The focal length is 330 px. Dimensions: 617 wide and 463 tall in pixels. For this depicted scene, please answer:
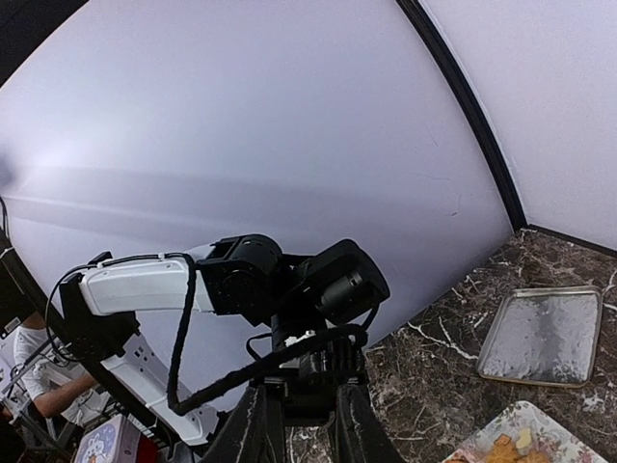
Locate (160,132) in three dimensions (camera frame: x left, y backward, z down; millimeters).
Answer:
(256, -554, -183)

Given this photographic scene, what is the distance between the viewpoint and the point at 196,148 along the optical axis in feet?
1.869

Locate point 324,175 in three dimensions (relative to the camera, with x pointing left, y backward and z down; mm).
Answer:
(-47, -613, -107)

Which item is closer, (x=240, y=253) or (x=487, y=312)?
(x=240, y=253)

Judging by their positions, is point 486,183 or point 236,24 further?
point 486,183

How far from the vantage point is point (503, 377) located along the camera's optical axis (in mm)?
384

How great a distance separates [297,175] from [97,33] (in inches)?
19.89

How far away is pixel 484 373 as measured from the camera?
1.355 ft

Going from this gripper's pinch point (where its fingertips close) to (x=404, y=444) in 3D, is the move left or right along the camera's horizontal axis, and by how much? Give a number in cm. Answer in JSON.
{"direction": "right", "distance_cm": 15.3}

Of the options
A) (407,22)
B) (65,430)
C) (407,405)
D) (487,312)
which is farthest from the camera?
(65,430)

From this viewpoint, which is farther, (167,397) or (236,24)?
(236,24)

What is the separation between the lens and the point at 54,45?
0.477m

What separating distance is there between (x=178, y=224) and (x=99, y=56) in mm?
379

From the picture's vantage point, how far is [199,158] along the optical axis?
575 mm

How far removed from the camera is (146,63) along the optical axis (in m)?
0.520

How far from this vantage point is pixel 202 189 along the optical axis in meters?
0.587

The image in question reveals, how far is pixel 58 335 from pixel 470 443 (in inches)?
30.50

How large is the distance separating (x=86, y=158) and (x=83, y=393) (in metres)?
0.996

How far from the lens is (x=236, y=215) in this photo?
1.991 ft

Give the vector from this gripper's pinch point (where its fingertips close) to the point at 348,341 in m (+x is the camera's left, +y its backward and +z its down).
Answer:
(-0.030, -0.099, 0.015)

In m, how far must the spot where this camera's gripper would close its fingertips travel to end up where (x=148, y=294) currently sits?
0.282

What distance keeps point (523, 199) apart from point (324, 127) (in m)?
0.483

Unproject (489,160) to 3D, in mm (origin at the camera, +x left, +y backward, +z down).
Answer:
(-424, -644, -160)

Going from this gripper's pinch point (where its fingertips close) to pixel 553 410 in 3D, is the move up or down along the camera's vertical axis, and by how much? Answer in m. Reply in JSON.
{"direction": "down", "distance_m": 0.174}

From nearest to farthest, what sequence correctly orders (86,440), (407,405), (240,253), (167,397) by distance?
(240,253)
(167,397)
(407,405)
(86,440)

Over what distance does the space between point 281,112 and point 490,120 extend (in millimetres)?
437

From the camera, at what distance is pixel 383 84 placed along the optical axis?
0.592 m
